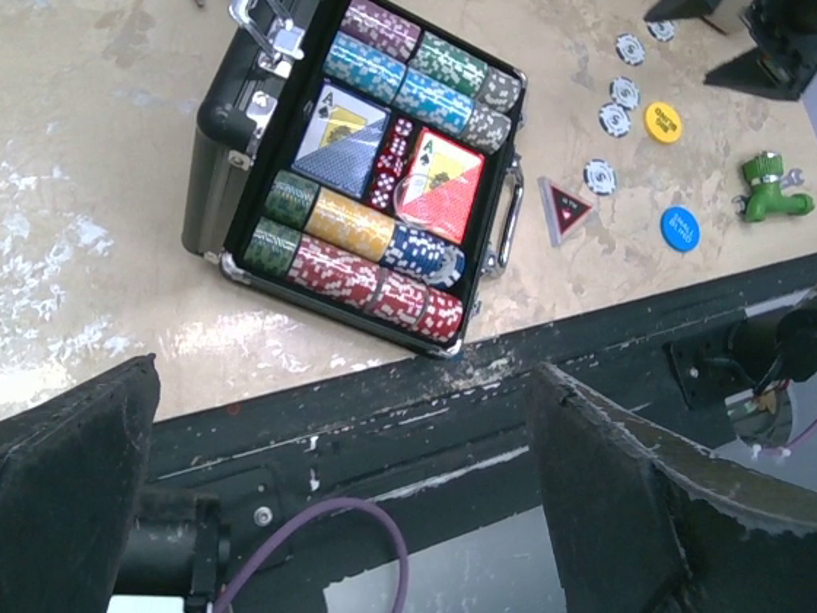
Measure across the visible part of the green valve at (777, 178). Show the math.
Physical size ≈ 6.9 cm
Edge pixels: (777, 153), (779, 213)
Size in pixels = √((779 - 777)² + (213 - 153)²) = 60 px
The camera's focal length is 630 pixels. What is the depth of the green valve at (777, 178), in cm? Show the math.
Depth = focal length · physical size / size in pixels = 630 · 6.9 / 60 = 72.5 cm
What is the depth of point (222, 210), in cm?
35.2
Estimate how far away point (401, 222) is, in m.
0.533
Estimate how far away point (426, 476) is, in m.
0.514
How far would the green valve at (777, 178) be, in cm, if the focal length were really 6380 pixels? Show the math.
Depth = focal length · physical size / size in pixels = 6380 · 6.9 / 60 = 733.7 cm
